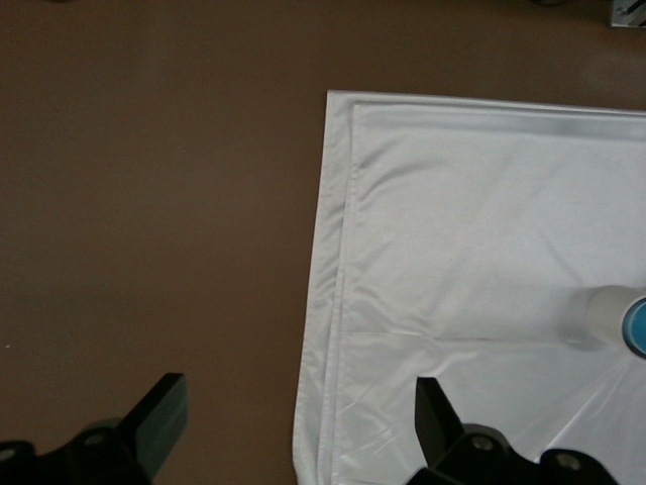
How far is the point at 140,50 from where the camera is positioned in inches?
24.66

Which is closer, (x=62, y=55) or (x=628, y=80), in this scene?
(x=628, y=80)

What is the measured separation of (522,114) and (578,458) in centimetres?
59.2

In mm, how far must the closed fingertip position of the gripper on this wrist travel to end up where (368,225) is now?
460

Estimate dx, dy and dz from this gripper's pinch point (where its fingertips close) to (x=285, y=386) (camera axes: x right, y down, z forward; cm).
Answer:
(-5.6, 16.4, 46.9)

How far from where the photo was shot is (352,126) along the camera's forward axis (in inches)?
23.67

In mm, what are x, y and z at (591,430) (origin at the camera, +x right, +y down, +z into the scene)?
(408, 282, 595)

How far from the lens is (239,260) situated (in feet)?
2.065

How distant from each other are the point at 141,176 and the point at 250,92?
0.224m

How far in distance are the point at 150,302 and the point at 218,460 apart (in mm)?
287

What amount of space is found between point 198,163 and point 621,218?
0.654 m

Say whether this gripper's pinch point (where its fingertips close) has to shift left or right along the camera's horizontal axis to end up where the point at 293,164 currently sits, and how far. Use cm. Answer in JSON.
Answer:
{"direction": "left", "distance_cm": 4.2}

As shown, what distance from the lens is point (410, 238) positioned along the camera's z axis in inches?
23.78

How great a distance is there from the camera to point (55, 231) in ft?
2.143

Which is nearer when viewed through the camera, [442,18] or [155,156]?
[442,18]

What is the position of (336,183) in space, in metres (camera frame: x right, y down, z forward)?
(0.016, -0.099, 0.609)

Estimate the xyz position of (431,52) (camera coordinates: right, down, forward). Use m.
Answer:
(0.159, -0.295, 0.589)

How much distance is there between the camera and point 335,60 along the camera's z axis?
1.974 ft

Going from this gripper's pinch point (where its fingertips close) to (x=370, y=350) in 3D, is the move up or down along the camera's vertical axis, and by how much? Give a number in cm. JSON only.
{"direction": "down", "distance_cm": 10.0}

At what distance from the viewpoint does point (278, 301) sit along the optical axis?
627 mm

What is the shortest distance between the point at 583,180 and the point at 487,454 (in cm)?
60.9

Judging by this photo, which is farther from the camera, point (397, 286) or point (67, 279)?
point (67, 279)

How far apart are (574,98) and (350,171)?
1.140ft

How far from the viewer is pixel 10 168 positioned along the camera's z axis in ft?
2.144

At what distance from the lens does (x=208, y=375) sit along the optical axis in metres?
0.643
